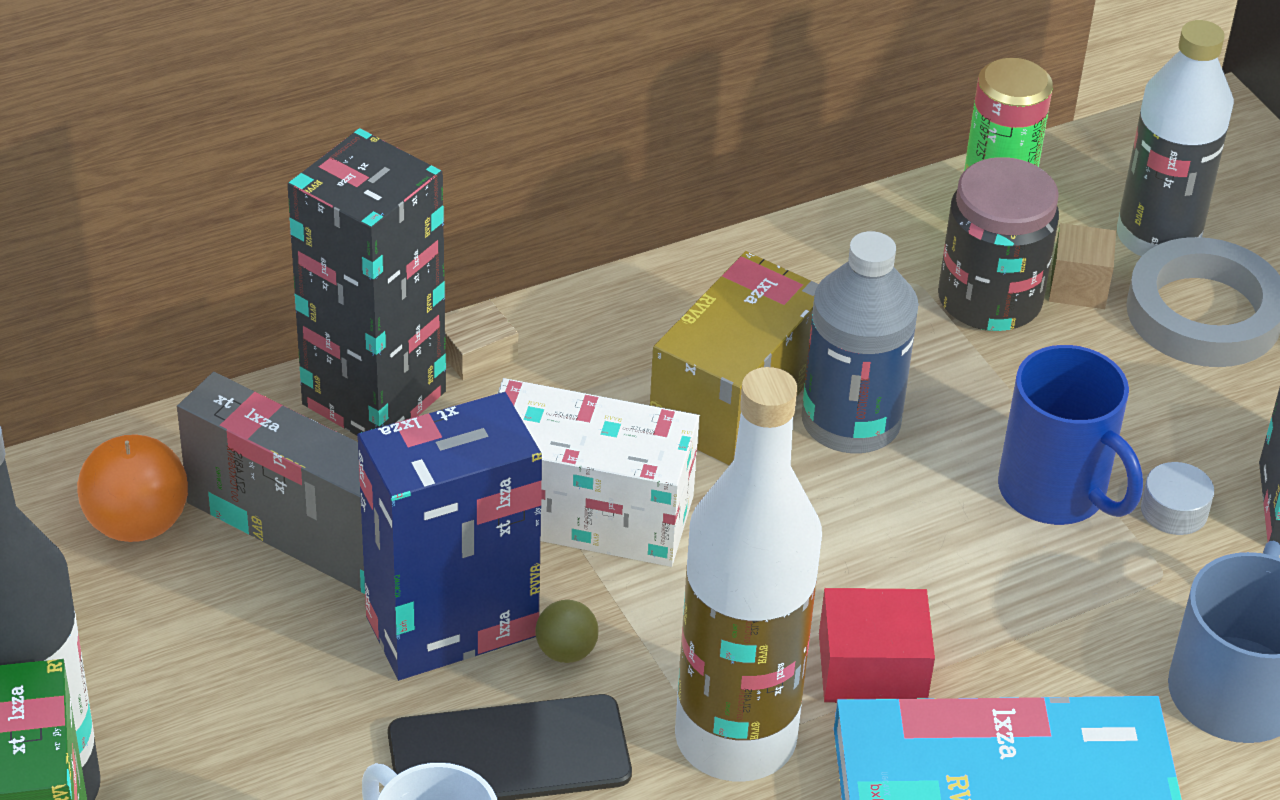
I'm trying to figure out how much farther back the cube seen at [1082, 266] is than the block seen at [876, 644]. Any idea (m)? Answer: 0.27 m
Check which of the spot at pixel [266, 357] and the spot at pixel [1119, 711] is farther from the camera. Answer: the spot at pixel [266, 357]
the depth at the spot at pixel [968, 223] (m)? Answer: 1.97 m
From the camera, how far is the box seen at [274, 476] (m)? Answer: 1.80 m
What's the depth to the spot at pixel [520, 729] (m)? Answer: 1.75 m
